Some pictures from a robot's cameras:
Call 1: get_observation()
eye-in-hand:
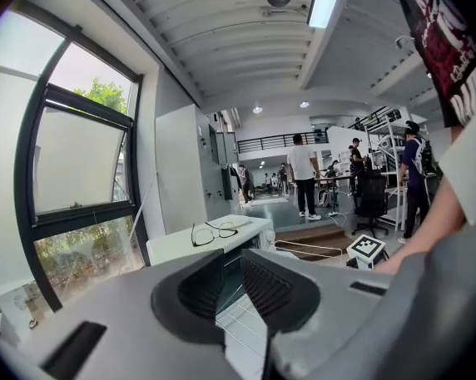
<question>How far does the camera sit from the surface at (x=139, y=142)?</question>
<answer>0.96 m</answer>
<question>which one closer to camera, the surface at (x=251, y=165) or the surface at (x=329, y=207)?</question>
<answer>The surface at (x=329, y=207)</answer>
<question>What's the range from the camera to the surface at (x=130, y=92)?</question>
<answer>0.91 m</answer>
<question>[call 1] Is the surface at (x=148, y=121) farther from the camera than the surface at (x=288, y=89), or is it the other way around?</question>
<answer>The surface at (x=288, y=89)</answer>
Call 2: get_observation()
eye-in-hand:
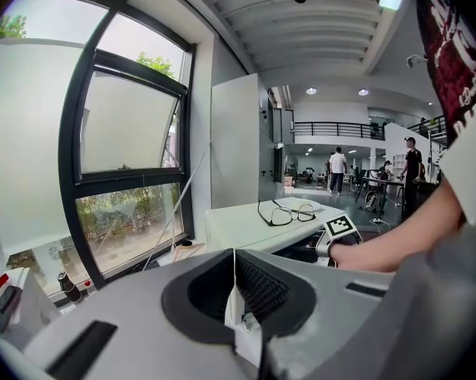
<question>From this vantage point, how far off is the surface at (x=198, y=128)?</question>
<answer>1.02 m</answer>
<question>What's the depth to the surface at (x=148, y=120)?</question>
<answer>0.86 m</answer>
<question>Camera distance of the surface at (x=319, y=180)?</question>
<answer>5.01 m</answer>
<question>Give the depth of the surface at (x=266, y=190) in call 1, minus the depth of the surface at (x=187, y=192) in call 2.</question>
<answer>3.77 m</answer>
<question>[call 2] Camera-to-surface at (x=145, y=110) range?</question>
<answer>0.80 m</answer>
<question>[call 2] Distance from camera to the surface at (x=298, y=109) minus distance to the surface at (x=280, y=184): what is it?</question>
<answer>3.43 m</answer>
